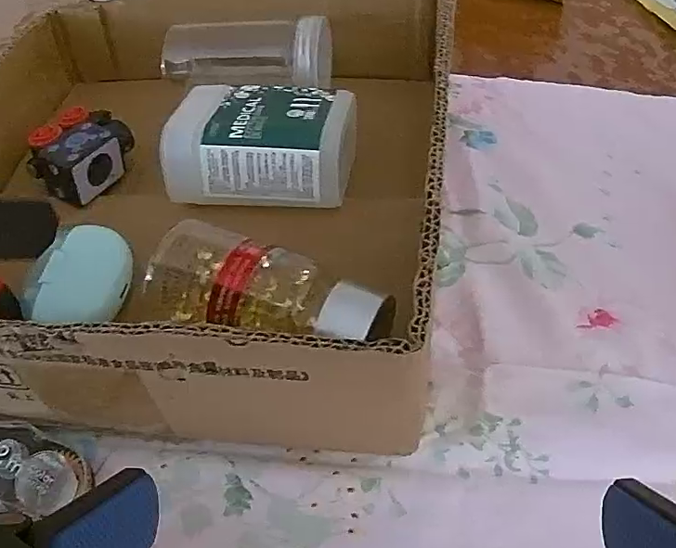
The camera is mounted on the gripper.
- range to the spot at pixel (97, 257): 29 cm.
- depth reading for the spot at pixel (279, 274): 25 cm.
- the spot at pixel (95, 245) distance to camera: 30 cm.
